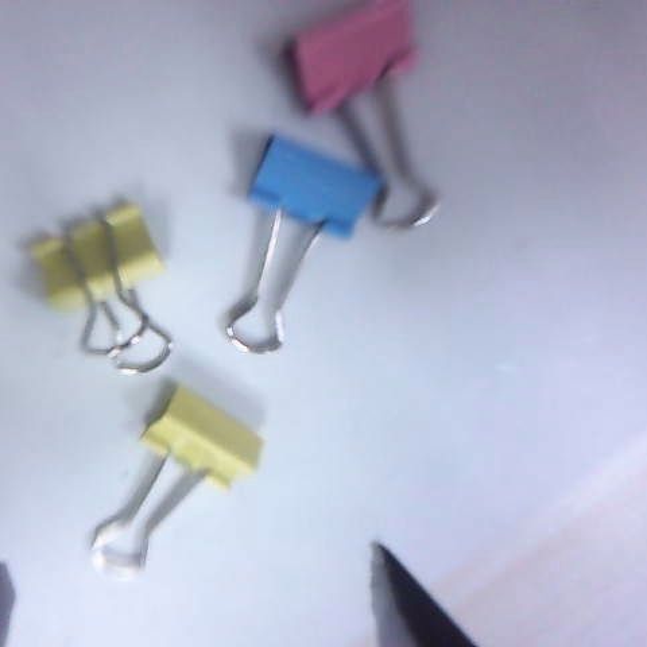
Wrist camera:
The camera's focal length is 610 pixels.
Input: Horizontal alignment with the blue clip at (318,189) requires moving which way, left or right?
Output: Right, I think.
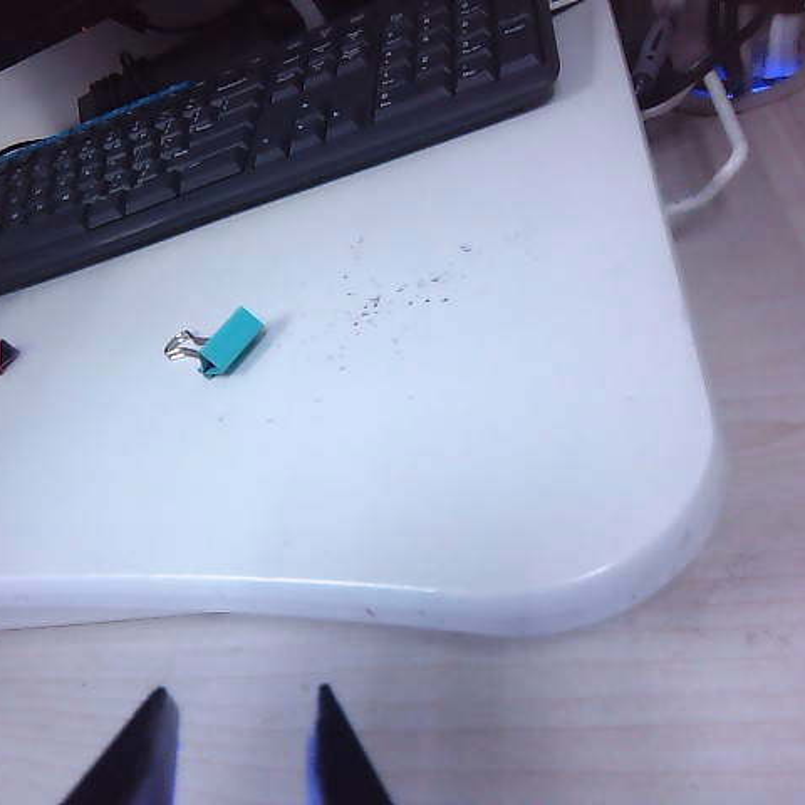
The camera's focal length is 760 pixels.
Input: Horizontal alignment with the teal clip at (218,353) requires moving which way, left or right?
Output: Left, I think.
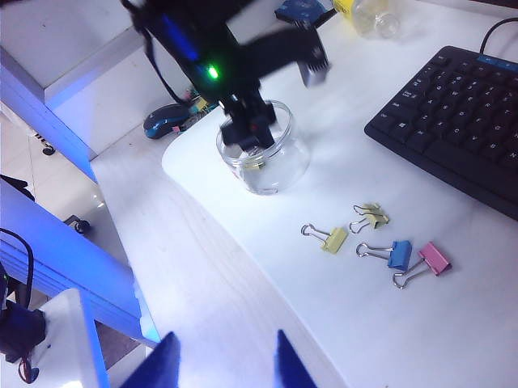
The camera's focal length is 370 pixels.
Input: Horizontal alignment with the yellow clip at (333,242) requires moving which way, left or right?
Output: Right, I think.
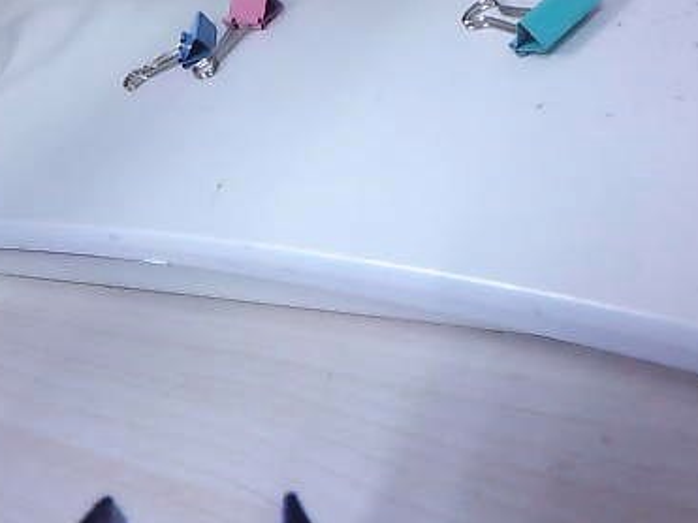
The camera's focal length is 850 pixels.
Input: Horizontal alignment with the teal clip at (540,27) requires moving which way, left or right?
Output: Right, I think.
